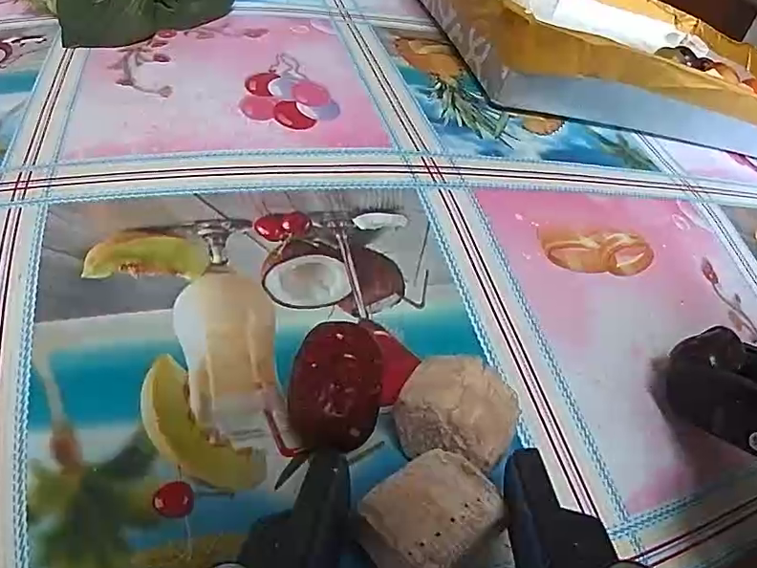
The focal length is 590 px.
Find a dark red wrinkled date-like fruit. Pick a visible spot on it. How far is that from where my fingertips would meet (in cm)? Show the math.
Where the fingertips would meet: pixel (426, 464), depth ≈ 13.1 cm
Dark red wrinkled date-like fruit: pixel (336, 368), depth ≈ 13.0 cm
Forward = object depth - fingertip depth = 13.0 - 13.1 = -0.1 cm
Right of the fingertips ≈ -2.0 cm
Down from the fingertips ≈ -2.2 cm
Distance = √(forward² + right² + down²) = √((-0.1)² + (-2.0)² + (-2.2)²) = 3.0 cm
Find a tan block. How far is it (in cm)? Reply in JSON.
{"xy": [427, 514], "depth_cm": 10.6}
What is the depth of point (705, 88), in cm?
27.3
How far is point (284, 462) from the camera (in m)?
0.129
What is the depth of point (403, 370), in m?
0.156
